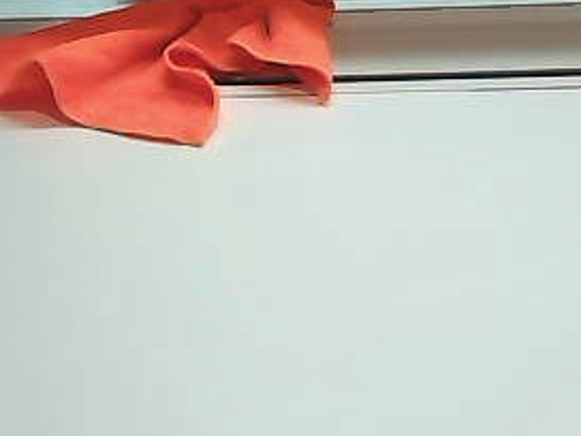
The image puts the cloth @ 142,58 at a depth of 59.5 cm.
As for the spot at pixel 404,187 and the spot at pixel 370,402, the farther away is the spot at pixel 404,187.
The 3D distance between the cloth @ 142,58 and the spot at pixel 351,142 comes to 15.4 cm.
From the lens, the spot at pixel 133,219 is about 46.6 cm away.
The camera sees the spot at pixel 67,199 at a depth of 48.5 cm.
